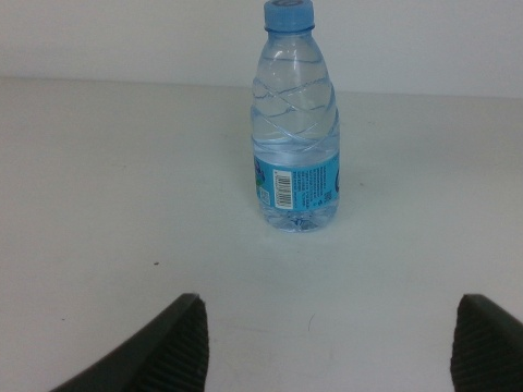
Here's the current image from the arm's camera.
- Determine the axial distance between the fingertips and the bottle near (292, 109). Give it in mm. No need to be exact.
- 231 mm
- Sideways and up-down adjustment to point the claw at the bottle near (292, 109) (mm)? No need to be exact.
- left by 16 mm / up by 11 mm
